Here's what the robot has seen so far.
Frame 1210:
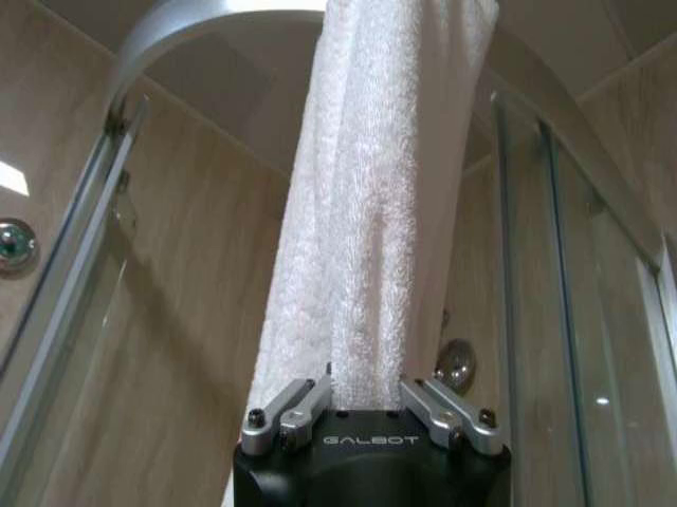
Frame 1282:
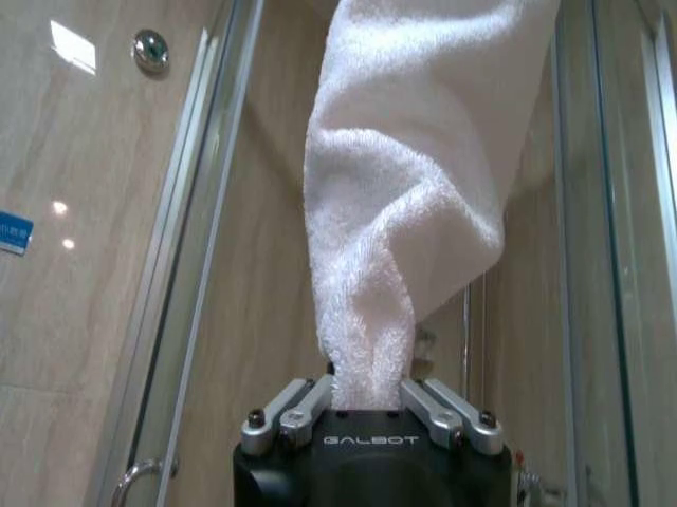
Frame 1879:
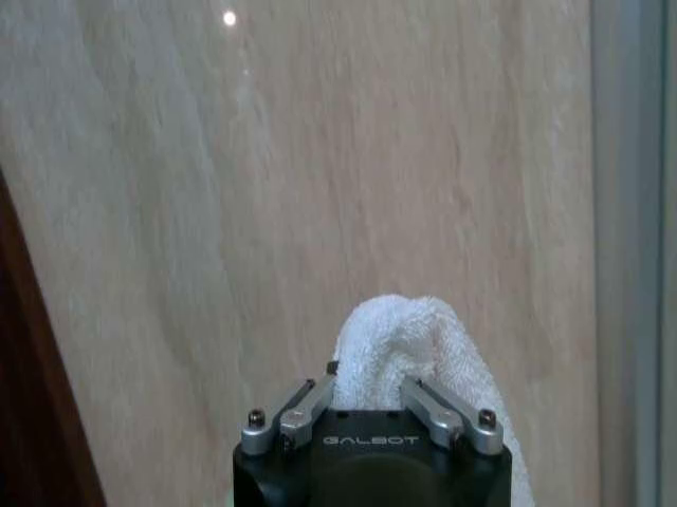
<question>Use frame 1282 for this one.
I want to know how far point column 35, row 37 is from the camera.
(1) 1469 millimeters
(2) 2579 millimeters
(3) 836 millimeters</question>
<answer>3</answer>
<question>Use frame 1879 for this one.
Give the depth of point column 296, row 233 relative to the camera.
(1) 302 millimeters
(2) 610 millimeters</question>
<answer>1</answer>
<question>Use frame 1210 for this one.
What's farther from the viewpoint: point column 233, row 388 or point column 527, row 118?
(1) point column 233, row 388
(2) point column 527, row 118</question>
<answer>1</answer>
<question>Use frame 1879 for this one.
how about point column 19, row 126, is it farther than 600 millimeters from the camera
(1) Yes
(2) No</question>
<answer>2</answer>
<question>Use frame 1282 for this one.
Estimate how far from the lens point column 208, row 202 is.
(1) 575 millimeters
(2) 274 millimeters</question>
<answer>1</answer>
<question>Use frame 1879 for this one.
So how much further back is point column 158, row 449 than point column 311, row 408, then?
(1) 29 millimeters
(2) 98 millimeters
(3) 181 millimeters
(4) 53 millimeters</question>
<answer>3</answer>
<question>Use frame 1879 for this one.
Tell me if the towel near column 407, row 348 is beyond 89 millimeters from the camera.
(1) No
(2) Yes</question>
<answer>2</answer>
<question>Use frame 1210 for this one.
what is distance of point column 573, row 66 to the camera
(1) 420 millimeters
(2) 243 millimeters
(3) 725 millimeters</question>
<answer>3</answer>
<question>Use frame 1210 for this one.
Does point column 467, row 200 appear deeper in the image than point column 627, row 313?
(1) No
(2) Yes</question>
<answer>2</answer>
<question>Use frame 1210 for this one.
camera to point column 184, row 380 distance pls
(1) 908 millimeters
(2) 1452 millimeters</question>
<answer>1</answer>
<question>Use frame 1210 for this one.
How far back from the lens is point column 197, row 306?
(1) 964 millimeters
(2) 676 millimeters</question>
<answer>1</answer>
